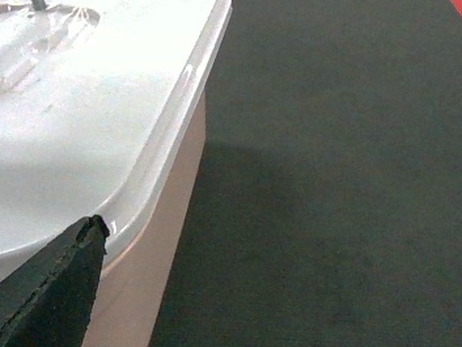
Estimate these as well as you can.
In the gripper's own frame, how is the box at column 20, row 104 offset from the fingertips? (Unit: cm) left 13.5 centimeters, down 5.8 centimeters, forward 15.3 centimeters
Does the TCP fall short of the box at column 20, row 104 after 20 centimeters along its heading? no
